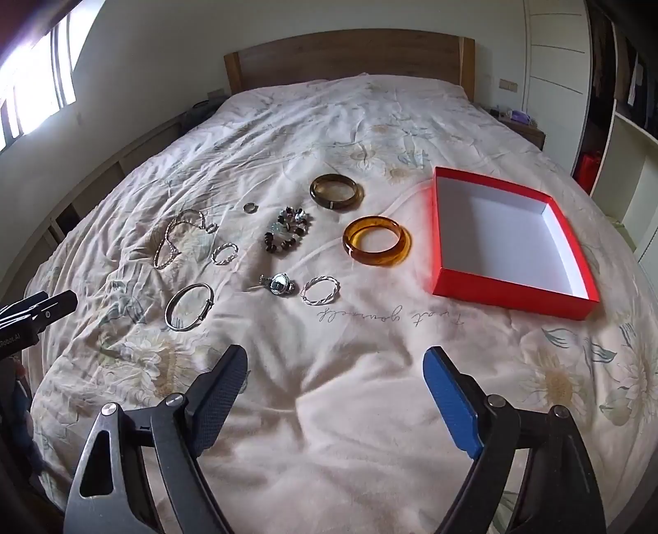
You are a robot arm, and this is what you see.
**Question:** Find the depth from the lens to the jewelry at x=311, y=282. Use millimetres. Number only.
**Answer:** 271

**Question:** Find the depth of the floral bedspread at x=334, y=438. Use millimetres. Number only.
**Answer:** 154

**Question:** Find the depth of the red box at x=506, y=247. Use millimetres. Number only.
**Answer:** 269

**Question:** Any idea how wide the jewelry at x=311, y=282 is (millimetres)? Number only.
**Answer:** 41

